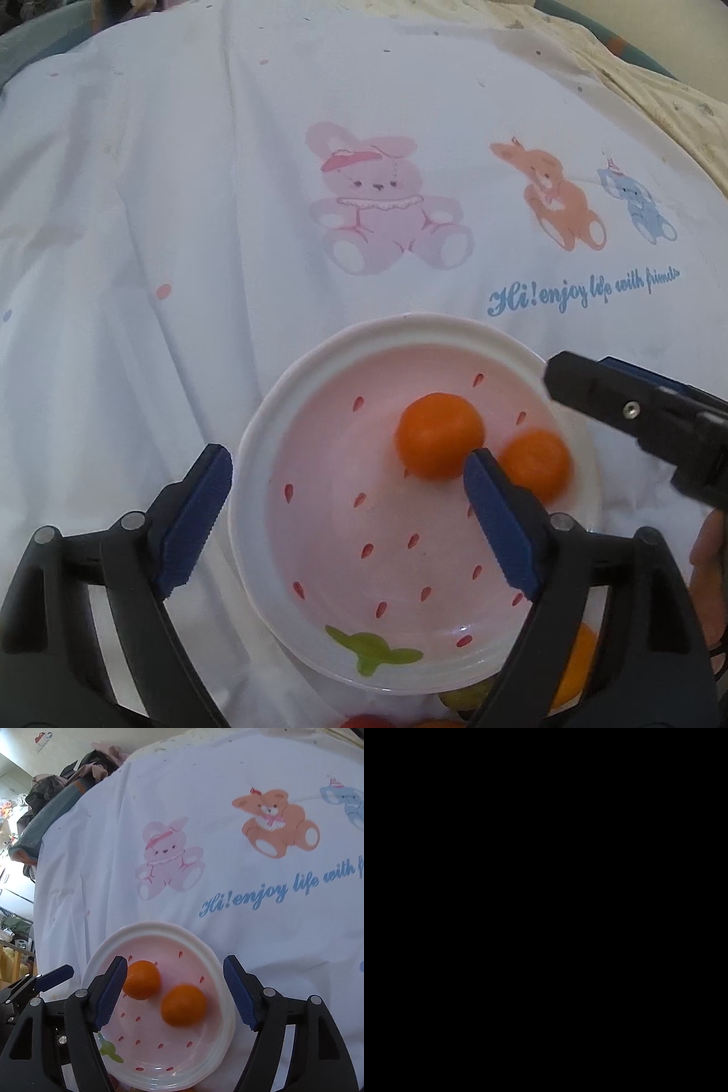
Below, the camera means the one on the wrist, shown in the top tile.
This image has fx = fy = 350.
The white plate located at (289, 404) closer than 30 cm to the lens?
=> Yes
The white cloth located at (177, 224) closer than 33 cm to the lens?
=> Yes
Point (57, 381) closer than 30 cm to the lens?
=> Yes
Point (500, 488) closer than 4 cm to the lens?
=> No
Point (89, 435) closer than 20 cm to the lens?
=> Yes
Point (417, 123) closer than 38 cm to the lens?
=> Yes
